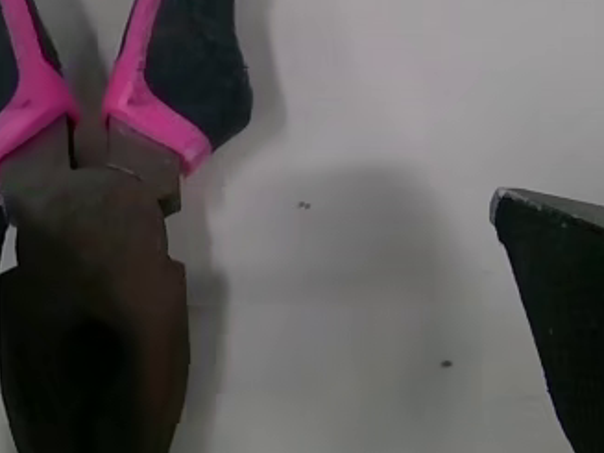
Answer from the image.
Question: Tell me the distance between the camera and the pliers at (80, 267).
A: 3.4 inches
B: 6.5 inches
C: 22.8 inches
D: 12.1 inches
Answer: A

Question: please estimate depth for the surface at (302, 228)
A: 2.6 inches
B: 0.8 inches
C: 1.5 inches
D: 4.4 inches
Answer: D

Question: I want to know how far the surface at (76, 17) is from the camera.
A: 4.7 inches
B: 0.5 inches
C: 2.3 inches
D: 1.1 inches
Answer: A

Question: Between the surface at (399, 137) and the pliers at (80, 267), how far is it?
A: 0.4 inches
B: 0.7 inches
C: 1.3 inches
D: 2.3 inches
Answer: D

Question: What distance is the surface at (449, 415) from the camera at?
A: 6.2 inches
B: 4.2 inches
Answer: B

Question: how far the surface at (76, 17) from the surface at (505, 239)
A: 3.1 inches
B: 6.7 inches
C: 14.7 inches
Answer: A

